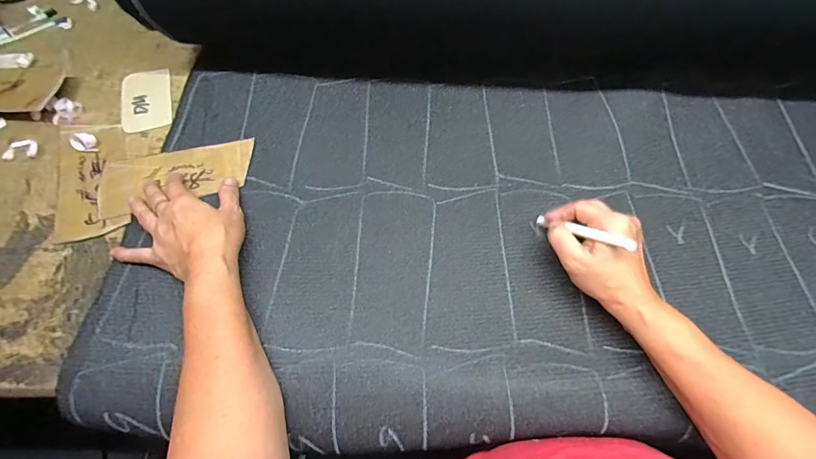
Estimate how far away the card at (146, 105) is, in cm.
47.4
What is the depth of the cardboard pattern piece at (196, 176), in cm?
41.9
